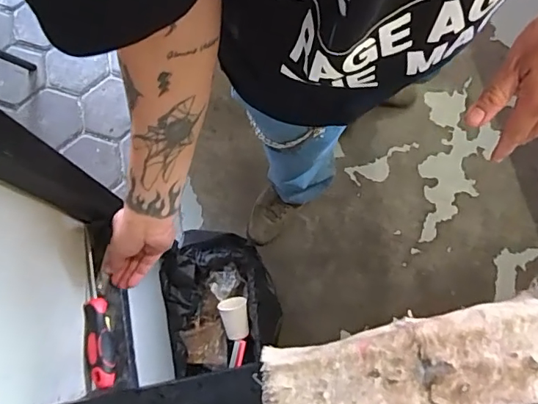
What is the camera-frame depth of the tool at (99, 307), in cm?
62.6
